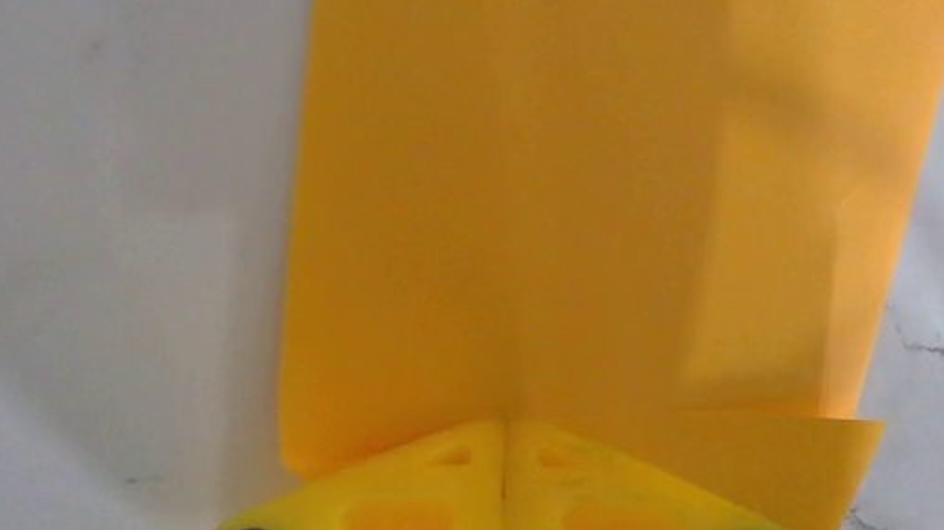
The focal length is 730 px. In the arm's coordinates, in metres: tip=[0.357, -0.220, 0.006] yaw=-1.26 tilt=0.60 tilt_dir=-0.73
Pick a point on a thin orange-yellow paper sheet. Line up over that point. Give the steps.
Thin orange-yellow paper sheet: pixel (633, 28)
Going straight down, the gripper lands at: (503, 457)
Error right in the image ≈ 0.017 m
Error up in the image ≈ 0.054 m
Image right, in the arm's axes = (cos(yaw), sin(yaw)) = (cos(-1.26), sin(-1.26)) = (0.306, -0.952)
Image up, in the arm's axes = (-sin(yaw), cos(yaw)) = (0.952, 0.306)
Move = error right × image right + error up × image up = 0.017 × (0.306, -0.952) + 0.054 × (0.952, 0.306) = (0.057, 0.000) m
New position = tip + move = (0.357, -0.220) + (0.057, 0.000) = (0.414, -0.220) m
Length of the move = √(0.057² + 0.000²) = 0.057 m
Already lined up (within 0.02 m)? 0.057 ≥ 0.02, so no
